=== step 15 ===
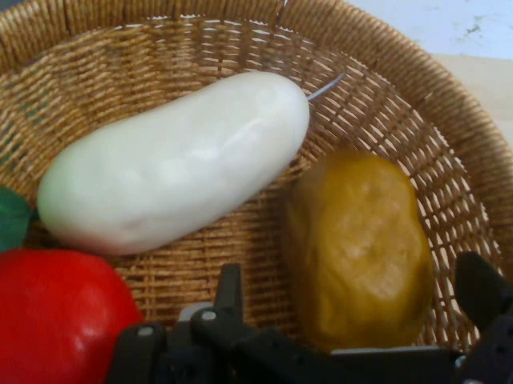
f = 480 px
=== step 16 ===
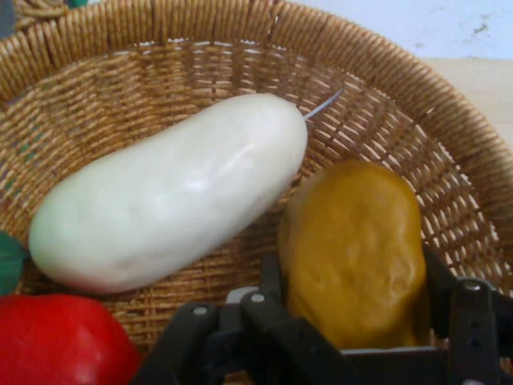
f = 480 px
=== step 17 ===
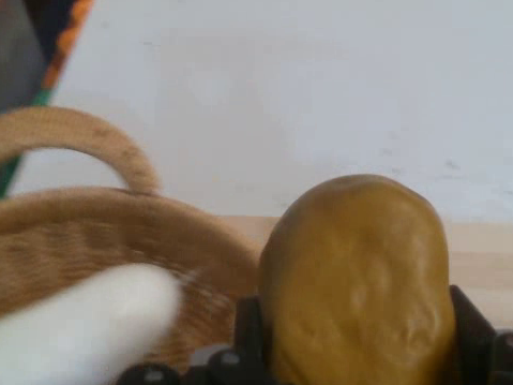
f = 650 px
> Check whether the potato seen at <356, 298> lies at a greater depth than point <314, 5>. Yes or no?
No.
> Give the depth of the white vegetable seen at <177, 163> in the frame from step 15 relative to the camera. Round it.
19 centimeters.
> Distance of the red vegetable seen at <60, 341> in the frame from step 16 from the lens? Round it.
16 centimeters.
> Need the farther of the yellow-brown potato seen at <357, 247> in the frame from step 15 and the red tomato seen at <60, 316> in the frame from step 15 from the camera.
The yellow-brown potato.
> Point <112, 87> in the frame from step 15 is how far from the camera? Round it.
25 centimeters.
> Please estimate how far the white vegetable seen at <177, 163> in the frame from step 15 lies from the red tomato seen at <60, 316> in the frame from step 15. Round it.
7 centimeters.
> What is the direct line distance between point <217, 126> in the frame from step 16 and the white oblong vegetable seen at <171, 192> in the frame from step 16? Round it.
4 centimeters.
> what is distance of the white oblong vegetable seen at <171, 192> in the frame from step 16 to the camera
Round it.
19 centimeters.
